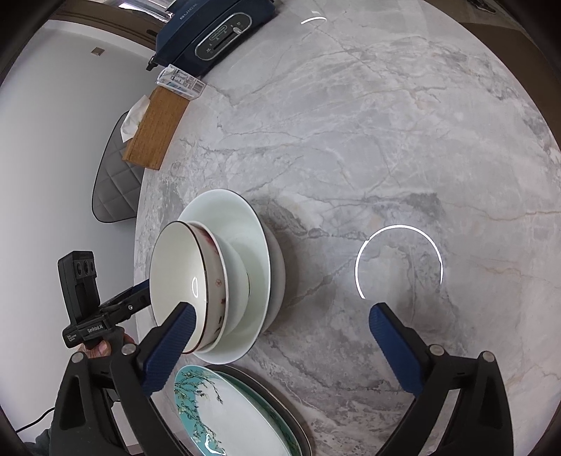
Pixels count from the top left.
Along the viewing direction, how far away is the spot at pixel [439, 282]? It's roughly 12.3 centimetres from the lens.
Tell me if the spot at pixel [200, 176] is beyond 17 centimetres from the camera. yes
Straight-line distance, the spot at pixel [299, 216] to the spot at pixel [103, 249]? ~93.1 centimetres
